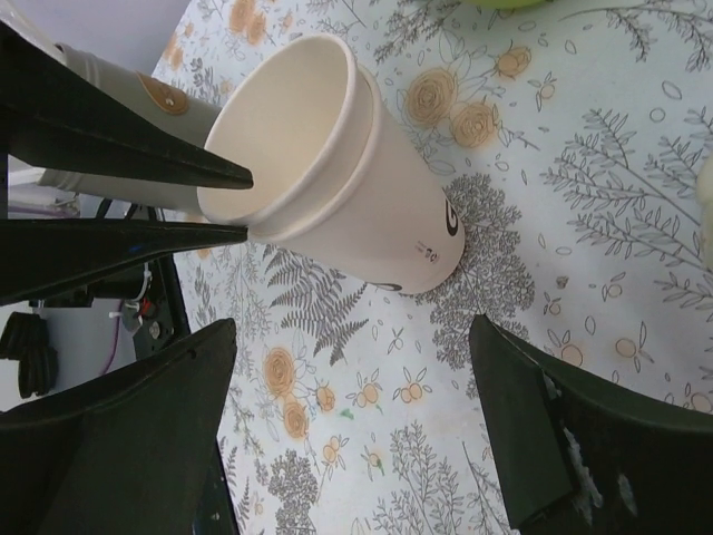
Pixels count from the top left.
1. Say the depth of the open white paper cup located at (x=379, y=201). Report lengths in millimetres. Reply in plain English.
The open white paper cup located at (x=379, y=201) sits about 173 mm away.
2. Say the depth of the spot at pixel (x=431, y=81). Report lengths in millimetres. Reply in plain English.
The spot at pixel (x=431, y=81) sits about 283 mm away.
3. Say the depth of the spot at pixel (x=285, y=159). Report lengths in millimetres. Reply in plain English.
The spot at pixel (x=285, y=159) sits about 208 mm away.
